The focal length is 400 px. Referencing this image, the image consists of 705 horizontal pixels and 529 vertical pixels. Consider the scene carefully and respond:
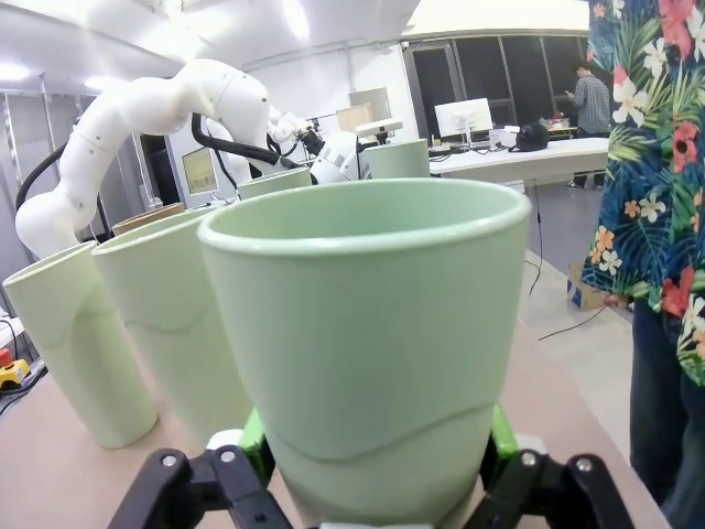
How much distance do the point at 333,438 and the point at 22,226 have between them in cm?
83.4

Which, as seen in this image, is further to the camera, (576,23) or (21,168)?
(576,23)

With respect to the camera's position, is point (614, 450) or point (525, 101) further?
point (525, 101)

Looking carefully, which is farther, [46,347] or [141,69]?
[141,69]

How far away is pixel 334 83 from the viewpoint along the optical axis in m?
5.501

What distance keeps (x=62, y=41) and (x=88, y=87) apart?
1.211 meters

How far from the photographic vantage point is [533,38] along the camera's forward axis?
16.593 ft

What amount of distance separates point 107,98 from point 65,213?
25.2 cm

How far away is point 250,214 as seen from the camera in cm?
10.5

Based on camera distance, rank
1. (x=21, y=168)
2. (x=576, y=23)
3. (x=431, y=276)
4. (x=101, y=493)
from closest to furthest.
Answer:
(x=431, y=276) < (x=101, y=493) < (x=21, y=168) < (x=576, y=23)

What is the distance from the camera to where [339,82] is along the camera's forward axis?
18.022 ft

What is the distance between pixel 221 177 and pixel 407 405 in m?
3.126

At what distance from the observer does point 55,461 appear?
0.254 meters

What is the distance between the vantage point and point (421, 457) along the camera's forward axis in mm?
79

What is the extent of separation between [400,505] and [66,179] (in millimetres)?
881

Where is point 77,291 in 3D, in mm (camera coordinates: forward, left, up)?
(229, 192, -9)

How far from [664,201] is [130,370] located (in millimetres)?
521

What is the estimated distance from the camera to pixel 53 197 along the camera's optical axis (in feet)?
2.099

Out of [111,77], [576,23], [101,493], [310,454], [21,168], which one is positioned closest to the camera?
[310,454]

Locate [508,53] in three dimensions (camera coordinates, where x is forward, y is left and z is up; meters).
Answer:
(5.208, -2.496, 3.596)

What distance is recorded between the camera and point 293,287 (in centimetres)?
6.2

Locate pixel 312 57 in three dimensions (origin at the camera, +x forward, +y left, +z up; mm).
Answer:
(5336, 602, 3380)

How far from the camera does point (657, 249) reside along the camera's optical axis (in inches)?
13.00
